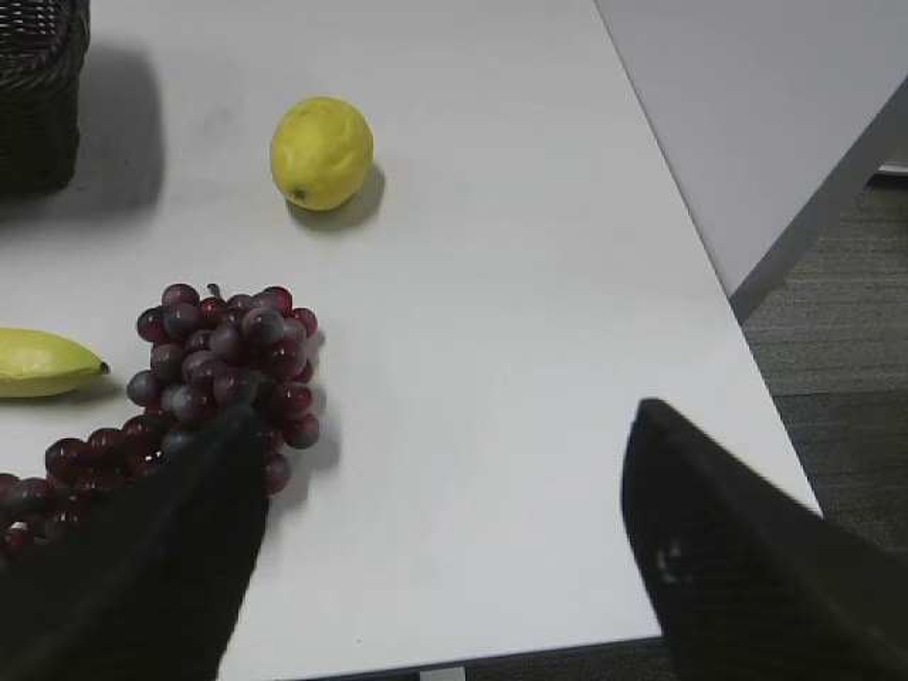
Input: Lateral offset direction of the banana at pixel (43, 362) relative to the TCP: left or right?
(A) left (B) right
Output: (A)
Input: How much reach is still needed along the approach axis to get level with the banana at pixel (43, 362)?
(A) 12.7 cm (B) 19.7 cm
Output: (B)
